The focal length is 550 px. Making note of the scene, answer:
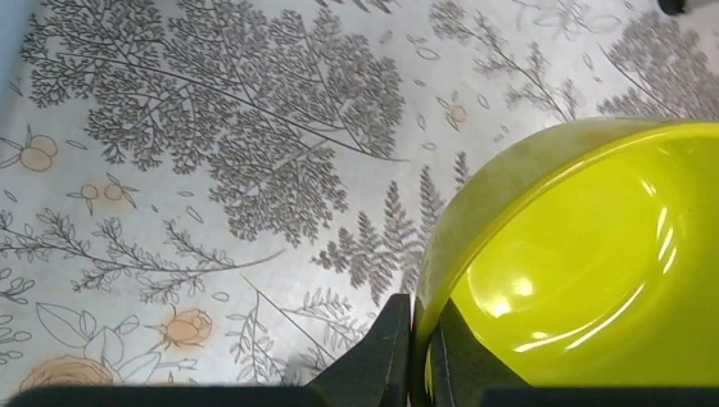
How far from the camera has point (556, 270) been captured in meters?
0.164

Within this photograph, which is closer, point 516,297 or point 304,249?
point 516,297

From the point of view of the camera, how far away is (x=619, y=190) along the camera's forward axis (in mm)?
155

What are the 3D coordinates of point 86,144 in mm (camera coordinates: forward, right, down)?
(243, -110, -24)

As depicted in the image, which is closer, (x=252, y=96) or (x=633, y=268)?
(x=633, y=268)

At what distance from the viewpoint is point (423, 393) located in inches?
4.52

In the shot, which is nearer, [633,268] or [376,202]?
[633,268]

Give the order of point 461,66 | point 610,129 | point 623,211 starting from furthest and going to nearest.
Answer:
point 461,66, point 623,211, point 610,129

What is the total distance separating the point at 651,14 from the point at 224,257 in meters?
0.250

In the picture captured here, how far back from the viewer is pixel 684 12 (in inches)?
11.00

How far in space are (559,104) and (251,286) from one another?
178mm

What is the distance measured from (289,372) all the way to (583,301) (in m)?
0.154

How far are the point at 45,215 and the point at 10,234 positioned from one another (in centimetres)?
1.5

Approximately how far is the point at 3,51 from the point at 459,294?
0.157 metres

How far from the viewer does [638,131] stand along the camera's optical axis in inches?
4.00

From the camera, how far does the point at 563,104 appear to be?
277 millimetres

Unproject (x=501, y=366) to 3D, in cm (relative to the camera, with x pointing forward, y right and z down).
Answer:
(8.9, 2.4, 2.7)

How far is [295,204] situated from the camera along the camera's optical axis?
0.854 feet

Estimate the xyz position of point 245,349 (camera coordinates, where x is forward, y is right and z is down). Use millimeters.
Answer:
(265, -52, 69)

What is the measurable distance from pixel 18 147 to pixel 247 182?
88 mm

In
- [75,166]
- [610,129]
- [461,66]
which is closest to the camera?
[610,129]

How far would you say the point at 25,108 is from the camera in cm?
23.7

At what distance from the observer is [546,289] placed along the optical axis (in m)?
0.166
